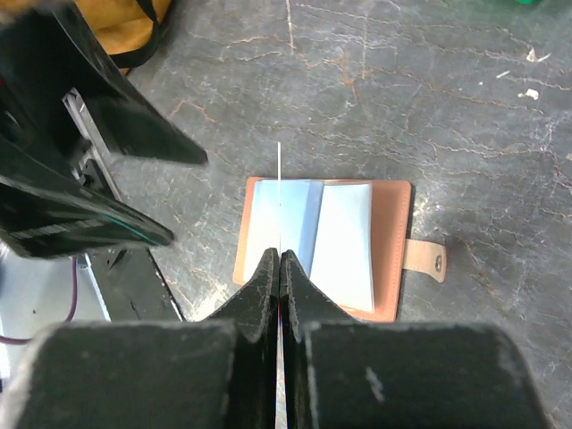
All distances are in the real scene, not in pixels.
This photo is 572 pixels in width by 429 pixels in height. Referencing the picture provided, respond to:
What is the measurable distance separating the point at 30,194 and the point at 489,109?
0.907 feet

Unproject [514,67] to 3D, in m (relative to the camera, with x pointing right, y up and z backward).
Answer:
(0.150, 0.097, -0.226)

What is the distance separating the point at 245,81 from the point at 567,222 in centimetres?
31.1

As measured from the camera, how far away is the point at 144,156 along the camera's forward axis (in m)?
0.251

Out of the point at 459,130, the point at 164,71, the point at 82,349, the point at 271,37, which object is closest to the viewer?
the point at 82,349

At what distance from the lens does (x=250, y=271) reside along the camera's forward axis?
329mm

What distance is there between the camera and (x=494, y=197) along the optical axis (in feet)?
0.732

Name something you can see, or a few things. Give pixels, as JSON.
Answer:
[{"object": "card", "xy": [280, 188]}]

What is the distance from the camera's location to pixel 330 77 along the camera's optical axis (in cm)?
31.2

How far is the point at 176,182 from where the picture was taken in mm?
431

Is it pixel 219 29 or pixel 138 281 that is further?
pixel 138 281

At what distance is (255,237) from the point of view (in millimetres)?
327

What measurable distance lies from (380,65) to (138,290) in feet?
1.241

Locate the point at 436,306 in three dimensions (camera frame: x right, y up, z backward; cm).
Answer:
(10.3, -6.1, -23.5)

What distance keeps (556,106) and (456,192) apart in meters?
0.074

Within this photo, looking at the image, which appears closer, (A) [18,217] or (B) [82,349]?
(B) [82,349]

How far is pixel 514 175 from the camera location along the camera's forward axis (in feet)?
0.715

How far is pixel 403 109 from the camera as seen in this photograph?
0.267m
